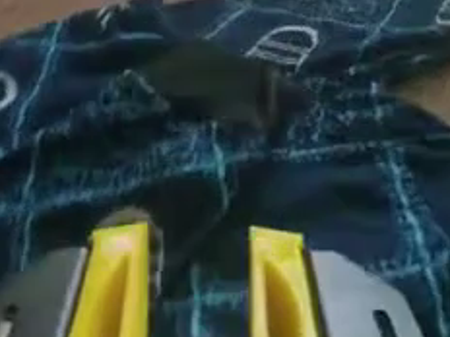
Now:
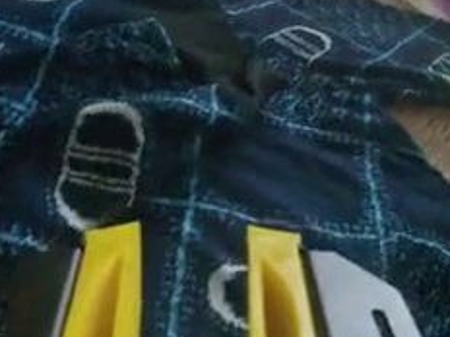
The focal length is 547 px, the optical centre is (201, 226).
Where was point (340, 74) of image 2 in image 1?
[337, 69]
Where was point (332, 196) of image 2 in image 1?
[367, 229]
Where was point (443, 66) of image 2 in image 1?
out of view
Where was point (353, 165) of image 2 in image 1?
[379, 177]
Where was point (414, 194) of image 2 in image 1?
out of view
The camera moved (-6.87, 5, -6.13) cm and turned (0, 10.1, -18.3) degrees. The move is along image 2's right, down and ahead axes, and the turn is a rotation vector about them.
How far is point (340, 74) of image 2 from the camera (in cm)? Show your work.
Same point in image 1: (337, 69)
Lens distortion: too large to triangulate
Depth by eye ≈ 55.0 cm
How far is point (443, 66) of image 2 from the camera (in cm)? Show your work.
Same point in image 1: out of view, so can't triangulate
Depth by eye ≈ 60.7 cm
